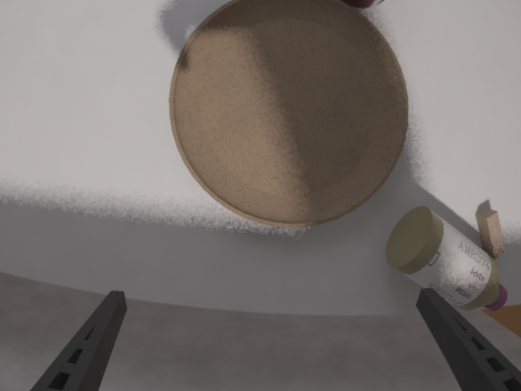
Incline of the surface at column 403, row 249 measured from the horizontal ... 90 deg
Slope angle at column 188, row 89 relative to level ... 25 deg
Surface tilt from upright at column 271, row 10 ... 68 deg
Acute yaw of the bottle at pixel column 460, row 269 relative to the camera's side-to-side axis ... 32 deg
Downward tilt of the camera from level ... 81 deg
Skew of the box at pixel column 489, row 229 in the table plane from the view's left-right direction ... 66 deg
